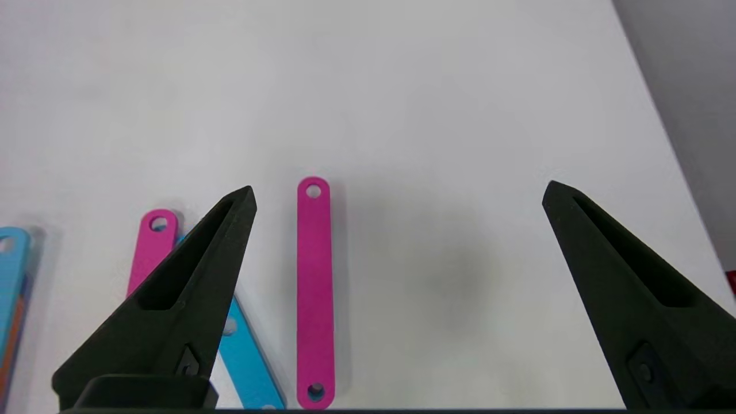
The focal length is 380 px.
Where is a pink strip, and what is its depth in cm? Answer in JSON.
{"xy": [315, 328], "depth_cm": 20.2}
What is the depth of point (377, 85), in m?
0.277
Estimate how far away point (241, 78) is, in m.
0.264
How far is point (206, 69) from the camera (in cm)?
26.3
